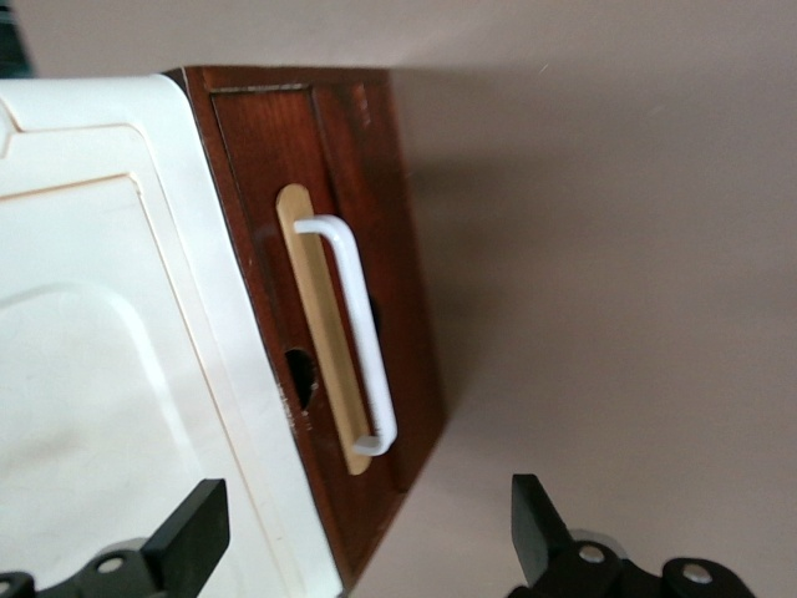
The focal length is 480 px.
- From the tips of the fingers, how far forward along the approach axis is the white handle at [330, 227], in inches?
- about 5.1 in
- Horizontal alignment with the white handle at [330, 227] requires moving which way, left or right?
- left
